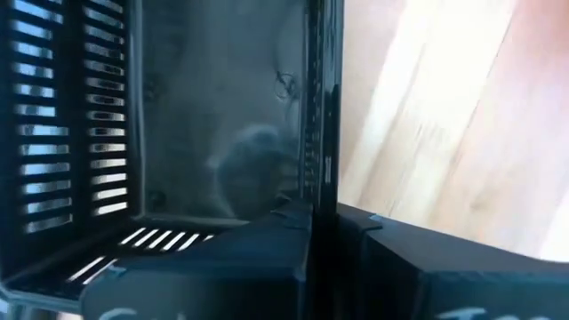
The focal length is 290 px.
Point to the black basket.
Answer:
[319, 151]

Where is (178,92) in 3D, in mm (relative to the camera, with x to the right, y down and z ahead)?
(-65, -42, 173)

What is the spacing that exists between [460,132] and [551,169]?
0.04m

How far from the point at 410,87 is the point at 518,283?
0.393ft

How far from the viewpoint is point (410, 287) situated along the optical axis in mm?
40

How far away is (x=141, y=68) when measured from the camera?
17.7 cm

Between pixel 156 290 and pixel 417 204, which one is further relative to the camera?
pixel 417 204

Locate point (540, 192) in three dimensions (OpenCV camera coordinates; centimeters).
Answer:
(11.3, 1.3, 12.7)

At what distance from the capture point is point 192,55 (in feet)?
0.56

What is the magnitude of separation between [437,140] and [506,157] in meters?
0.03

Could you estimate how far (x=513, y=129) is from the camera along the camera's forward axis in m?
0.13

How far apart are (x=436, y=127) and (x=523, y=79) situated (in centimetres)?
4.1

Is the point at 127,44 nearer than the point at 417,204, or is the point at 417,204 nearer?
the point at 417,204

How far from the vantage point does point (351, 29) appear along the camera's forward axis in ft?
0.48

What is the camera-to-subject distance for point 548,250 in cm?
12.6

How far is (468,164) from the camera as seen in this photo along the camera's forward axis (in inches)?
5.25

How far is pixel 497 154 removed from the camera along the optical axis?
5.13 inches

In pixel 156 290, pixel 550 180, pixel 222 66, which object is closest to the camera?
pixel 156 290
